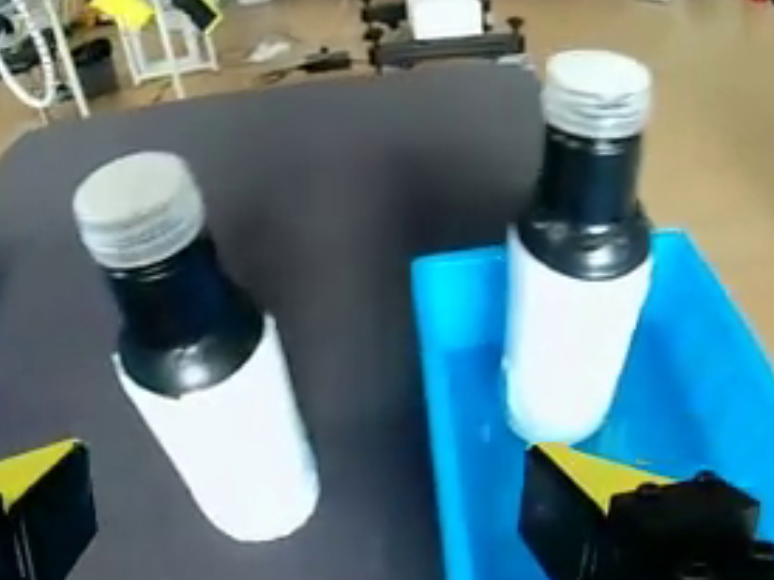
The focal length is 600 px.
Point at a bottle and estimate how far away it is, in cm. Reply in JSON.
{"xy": [201, 358], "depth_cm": 20.3}
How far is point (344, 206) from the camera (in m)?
0.500
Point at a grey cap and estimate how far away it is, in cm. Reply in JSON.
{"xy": [136, 206], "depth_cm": 17.2}
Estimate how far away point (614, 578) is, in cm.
6.8
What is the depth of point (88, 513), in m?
0.099
